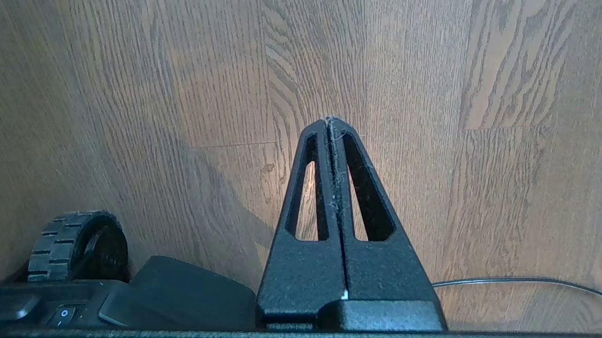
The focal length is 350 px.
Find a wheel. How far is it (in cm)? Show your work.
Location: (80, 246)
Endpoints: (33, 246), (126, 245)
Apparent span = √((126 - 33)² + (246 - 245)²) = 93 px
Real span ≈ 12.3 cm
Distance = focal length × real span / apparent span = 350 × 12.3 / 93 = 46.3 cm
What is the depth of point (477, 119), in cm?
45.6
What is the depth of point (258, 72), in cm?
44.2
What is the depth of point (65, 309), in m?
0.340
